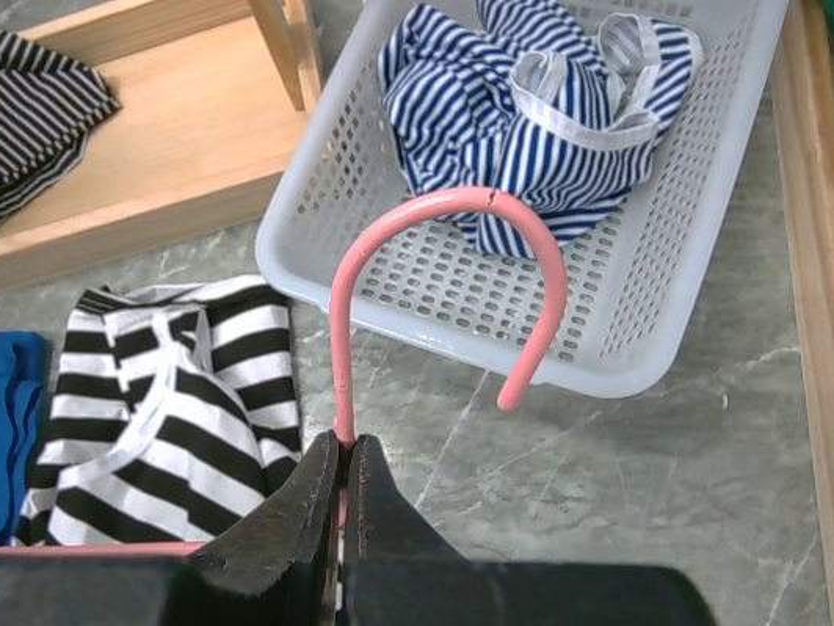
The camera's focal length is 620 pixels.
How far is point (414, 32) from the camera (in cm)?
44.3
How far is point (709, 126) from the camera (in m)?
0.400
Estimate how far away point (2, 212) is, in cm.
57.2
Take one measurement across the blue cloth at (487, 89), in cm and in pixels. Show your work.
Physical size ≈ 20.8 cm
Endpoints: (382, 53), (656, 147)
Size in pixels = √((656 - 382)² + (147 - 53)²) = 290 px
